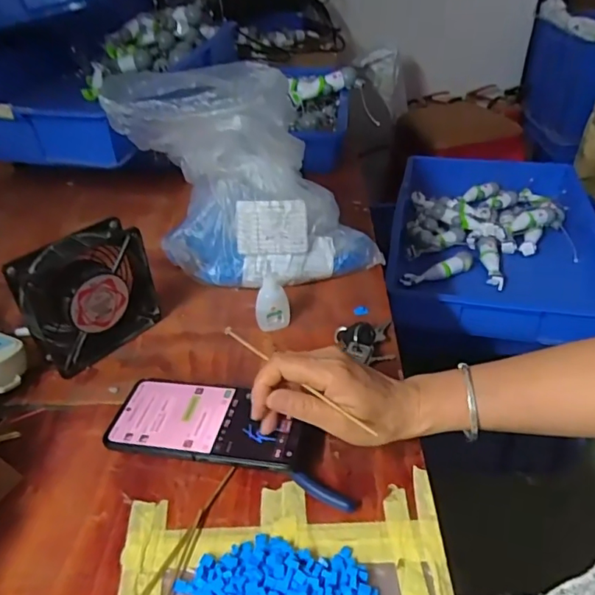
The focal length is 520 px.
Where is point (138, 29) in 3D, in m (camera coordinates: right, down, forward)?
(-0.353, -0.596, 1.150)

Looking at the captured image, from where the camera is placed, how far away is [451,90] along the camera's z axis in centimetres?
231.5

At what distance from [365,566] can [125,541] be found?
0.179m

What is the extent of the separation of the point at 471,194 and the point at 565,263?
0.982 feet

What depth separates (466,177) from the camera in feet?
4.172

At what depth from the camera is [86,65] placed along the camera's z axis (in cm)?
122.8

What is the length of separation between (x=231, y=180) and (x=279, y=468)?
0.335 metres

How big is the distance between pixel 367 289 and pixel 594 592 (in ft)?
1.184

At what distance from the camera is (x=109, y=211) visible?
80.9 cm

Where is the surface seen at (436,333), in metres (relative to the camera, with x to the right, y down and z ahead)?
(0.231, 0.060, 0.861)

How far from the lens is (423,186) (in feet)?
4.248

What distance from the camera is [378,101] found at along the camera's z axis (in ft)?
6.057

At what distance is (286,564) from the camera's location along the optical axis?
1.155ft

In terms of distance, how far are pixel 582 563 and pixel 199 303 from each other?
103.7 centimetres

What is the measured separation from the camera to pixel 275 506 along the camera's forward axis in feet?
1.316

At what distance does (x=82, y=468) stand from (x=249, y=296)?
0.864 feet

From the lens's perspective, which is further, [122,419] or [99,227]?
[99,227]

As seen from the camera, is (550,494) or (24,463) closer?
(24,463)

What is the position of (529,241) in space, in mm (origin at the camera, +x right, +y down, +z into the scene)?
(473, -113, 1053)

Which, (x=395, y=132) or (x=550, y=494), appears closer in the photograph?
(x=550, y=494)

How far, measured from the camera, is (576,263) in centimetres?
101.2

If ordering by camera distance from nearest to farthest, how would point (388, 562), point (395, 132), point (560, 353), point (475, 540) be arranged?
point (388, 562), point (560, 353), point (475, 540), point (395, 132)

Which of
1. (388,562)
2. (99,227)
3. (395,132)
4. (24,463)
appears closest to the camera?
(388,562)
